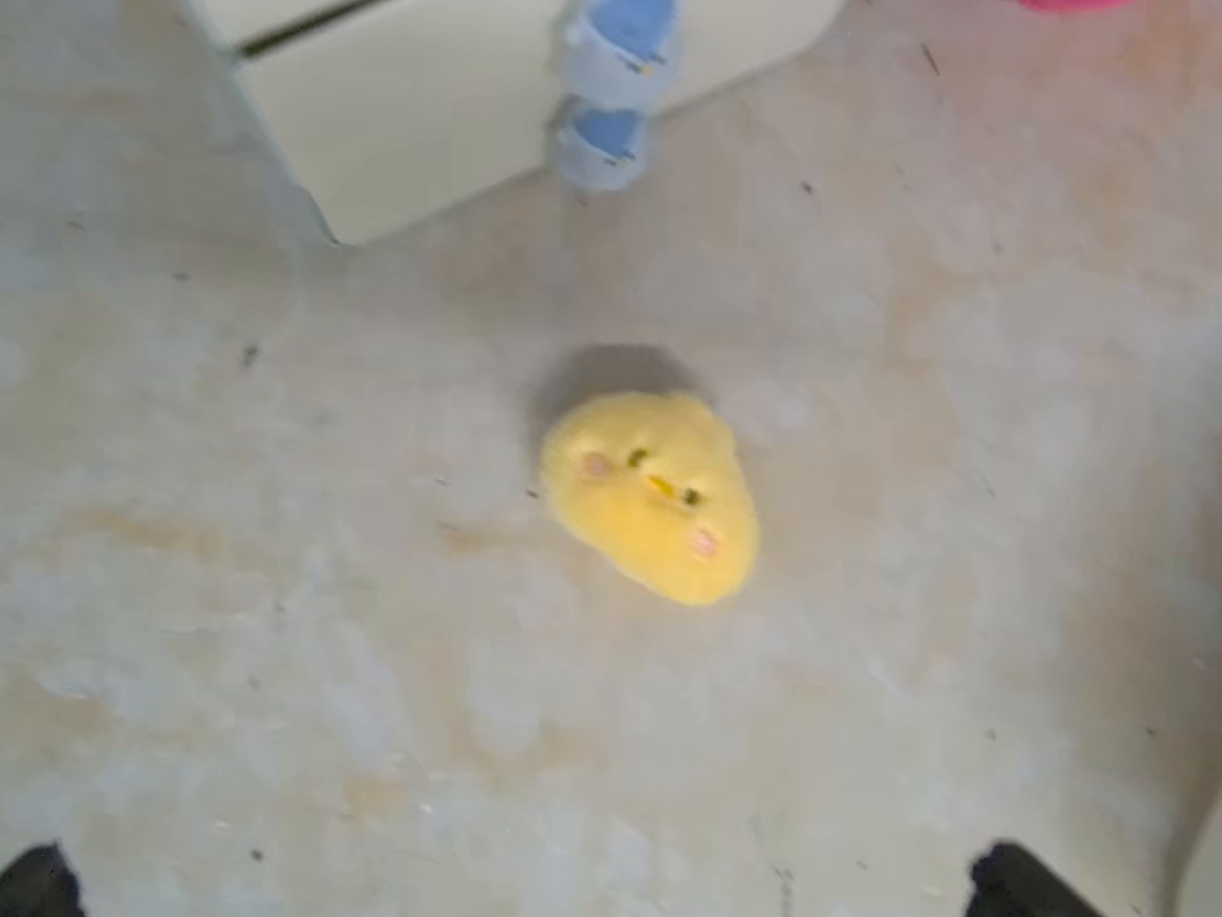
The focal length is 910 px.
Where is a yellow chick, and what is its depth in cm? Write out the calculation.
Location: (650, 495)
Edges: (564, 414), (755, 555)
Apparent size = sqrt((755 - 564)^2 + (555 - 414)^2) = 237 px
Real size ≈ 6.4 cm
Depth = focal length * real size / apparent size = 910 * 6.4 / 237 = 24.6 cm
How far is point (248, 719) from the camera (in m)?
0.259
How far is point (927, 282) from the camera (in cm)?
29.1
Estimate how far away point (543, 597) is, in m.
0.267
